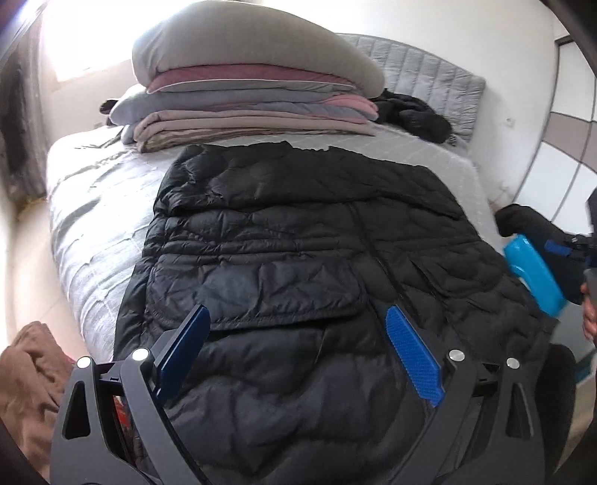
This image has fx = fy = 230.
From the camera's point of view, is the spot at pixel (366, 391) or the spot at pixel (148, 143) farther away?
Answer: The spot at pixel (148, 143), I'd say.
How much is the distance from the spot at pixel (366, 391) to the spot at pixel (316, 237), in millimeters?
Answer: It's about 197 millimetres.
Tell me how far into the scene the spot at pixel (316, 237) sits, measured from the camera. (Unit: millimeters)
Answer: Somewhere near 301 millimetres.
Which has more distance from the camera: the spot at pixel (222, 190) or the spot at pixel (489, 183)?
Answer: The spot at pixel (489, 183) is the more distant one.
dist the spot at pixel (271, 212) to the spot at pixel (148, 143), in millimeters?
Answer: Roughly 456 millimetres in a straight line.
How far back from the lens is the spot at pixel (271, 212), in millimeters?
Answer: The depth is 321 millimetres.
